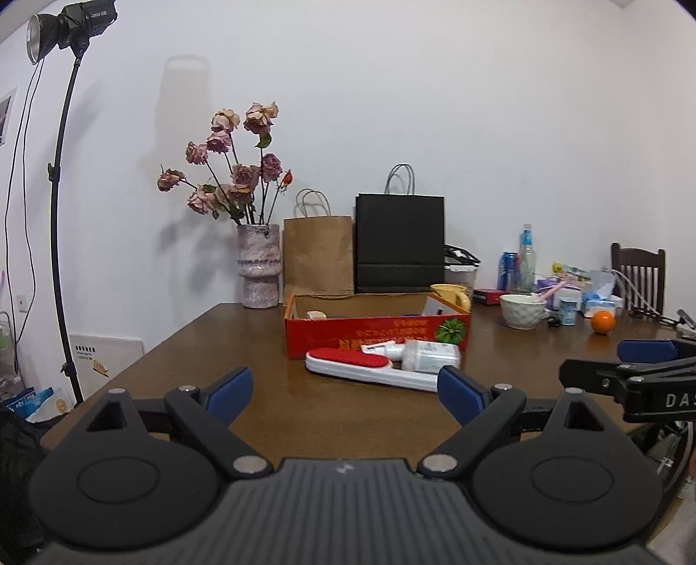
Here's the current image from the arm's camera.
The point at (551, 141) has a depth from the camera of 964 mm.
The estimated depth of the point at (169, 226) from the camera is 975 mm.
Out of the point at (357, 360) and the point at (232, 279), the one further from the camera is the point at (232, 279).
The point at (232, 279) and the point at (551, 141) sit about 1275 mm from each other.
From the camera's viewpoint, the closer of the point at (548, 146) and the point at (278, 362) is the point at (278, 362).
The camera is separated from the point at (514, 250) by 1034 mm.
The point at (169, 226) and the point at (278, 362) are 743 mm apart.
